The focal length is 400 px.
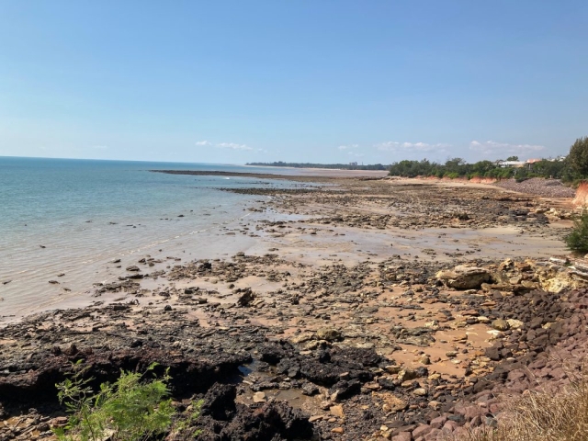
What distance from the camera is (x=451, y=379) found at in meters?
6.39

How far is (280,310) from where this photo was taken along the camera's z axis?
1013 cm

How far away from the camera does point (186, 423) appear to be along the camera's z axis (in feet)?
15.7

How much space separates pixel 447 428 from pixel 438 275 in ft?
26.1

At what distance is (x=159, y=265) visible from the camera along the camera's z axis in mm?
15469

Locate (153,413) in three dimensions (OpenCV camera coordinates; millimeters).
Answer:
(-1299, 1793, 3680)

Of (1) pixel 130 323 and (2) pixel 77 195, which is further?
(2) pixel 77 195

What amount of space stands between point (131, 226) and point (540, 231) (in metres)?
24.2

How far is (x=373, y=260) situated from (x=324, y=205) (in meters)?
24.8

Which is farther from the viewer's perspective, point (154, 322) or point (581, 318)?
point (154, 322)

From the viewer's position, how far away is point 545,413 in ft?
11.9

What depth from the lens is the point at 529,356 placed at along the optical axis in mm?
6617

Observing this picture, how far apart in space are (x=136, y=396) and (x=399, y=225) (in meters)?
23.7

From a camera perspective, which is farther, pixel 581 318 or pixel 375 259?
pixel 375 259

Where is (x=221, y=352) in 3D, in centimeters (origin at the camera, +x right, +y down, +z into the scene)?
(-135, 247, 743)

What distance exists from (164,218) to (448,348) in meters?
25.0

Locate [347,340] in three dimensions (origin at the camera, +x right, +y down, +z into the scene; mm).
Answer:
(1104, 2462, 8148)

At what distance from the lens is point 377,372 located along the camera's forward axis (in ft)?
22.0

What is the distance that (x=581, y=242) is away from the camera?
1470 centimetres

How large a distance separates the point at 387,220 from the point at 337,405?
23.5m

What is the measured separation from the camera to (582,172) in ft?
168

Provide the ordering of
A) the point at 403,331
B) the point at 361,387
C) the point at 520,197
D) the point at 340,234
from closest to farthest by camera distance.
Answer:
the point at 361,387 < the point at 403,331 < the point at 340,234 < the point at 520,197

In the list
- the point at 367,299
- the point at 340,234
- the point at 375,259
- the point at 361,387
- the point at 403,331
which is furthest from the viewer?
the point at 340,234
